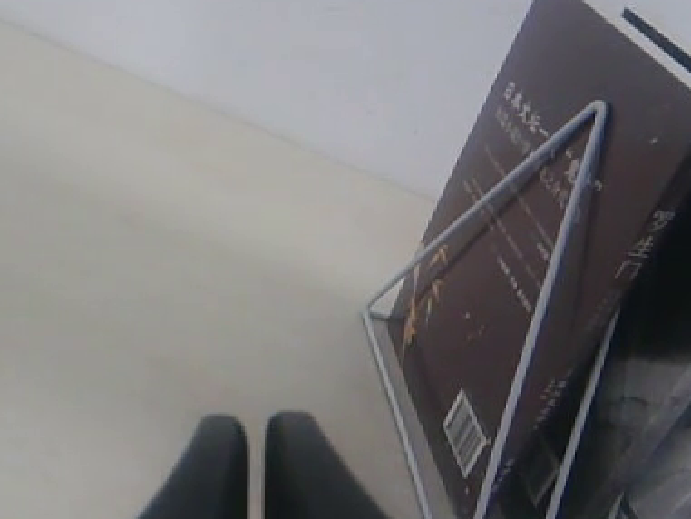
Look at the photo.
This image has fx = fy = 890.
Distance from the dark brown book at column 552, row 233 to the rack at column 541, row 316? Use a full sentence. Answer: The estimated distance from the dark brown book at column 552, row 233 to the rack at column 541, row 316 is 3.6 centimetres.
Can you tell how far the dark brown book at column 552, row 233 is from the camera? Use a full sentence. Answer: The camera is separated from the dark brown book at column 552, row 233 by 38.8 centimetres.
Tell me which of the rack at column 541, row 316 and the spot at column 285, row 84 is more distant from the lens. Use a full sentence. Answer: Of the two, the rack at column 541, row 316 and the spot at column 285, row 84, the farther is the spot at column 285, row 84.
